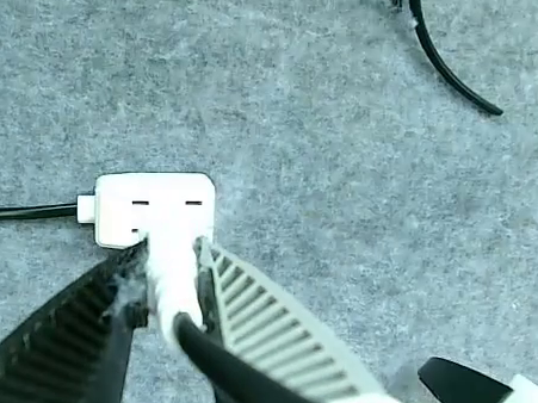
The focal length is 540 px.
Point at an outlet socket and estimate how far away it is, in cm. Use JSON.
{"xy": [153, 205], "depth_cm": 21.8}
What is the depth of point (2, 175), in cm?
22.3
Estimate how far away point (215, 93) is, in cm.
23.3
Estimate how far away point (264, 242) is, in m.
0.25
